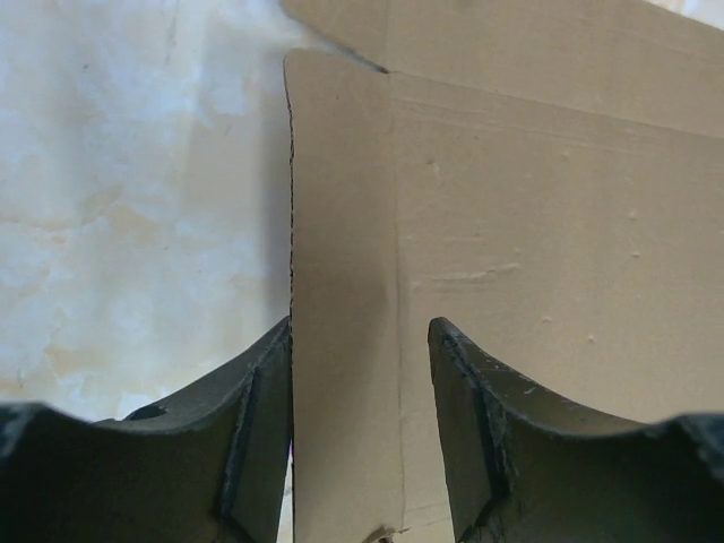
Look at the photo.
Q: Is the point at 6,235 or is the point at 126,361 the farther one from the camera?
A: point at 126,361
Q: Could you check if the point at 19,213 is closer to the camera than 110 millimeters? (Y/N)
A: N
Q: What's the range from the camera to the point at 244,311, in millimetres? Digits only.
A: 185
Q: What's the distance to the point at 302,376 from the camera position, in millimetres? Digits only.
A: 151
